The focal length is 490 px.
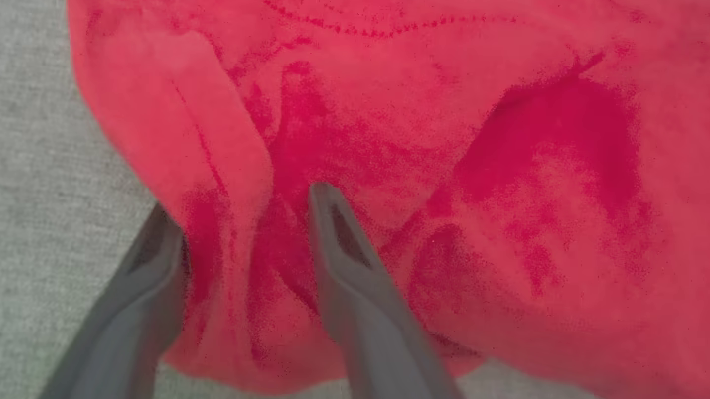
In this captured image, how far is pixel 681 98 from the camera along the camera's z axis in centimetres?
15.5

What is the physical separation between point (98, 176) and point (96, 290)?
0.030 m

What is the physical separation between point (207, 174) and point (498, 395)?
0.101 m

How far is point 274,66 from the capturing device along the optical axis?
0.124 m

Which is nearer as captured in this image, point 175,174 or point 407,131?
point 175,174

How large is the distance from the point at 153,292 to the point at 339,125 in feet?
0.197

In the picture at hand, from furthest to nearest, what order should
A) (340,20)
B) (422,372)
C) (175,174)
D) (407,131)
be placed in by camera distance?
(340,20) → (407,131) → (175,174) → (422,372)

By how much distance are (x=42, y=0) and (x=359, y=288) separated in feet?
0.422

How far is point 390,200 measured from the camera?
115 millimetres

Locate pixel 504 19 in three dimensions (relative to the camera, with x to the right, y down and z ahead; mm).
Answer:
(45, -55, 153)

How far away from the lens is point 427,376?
70 mm

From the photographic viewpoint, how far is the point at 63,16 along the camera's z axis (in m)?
0.129

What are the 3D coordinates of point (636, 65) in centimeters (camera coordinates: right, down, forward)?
(8.6, -4.2, 16.2)

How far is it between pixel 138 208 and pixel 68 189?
19 millimetres

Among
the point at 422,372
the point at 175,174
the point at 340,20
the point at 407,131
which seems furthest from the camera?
the point at 340,20

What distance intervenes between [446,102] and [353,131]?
26 mm

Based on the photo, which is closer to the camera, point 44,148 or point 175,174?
point 175,174

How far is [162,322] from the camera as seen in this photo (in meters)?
0.077

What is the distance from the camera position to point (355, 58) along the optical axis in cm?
13.2

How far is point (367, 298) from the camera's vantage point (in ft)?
0.263

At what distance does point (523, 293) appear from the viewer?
0.115 metres

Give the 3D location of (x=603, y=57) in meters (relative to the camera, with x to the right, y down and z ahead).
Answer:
(0.078, -0.046, 0.165)

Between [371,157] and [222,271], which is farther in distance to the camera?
[371,157]
